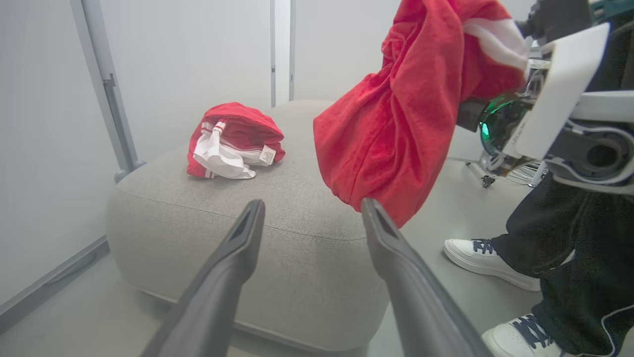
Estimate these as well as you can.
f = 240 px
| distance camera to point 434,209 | 1.008 m. |
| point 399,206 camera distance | 0.197 m. |
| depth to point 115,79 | 0.624 m. |
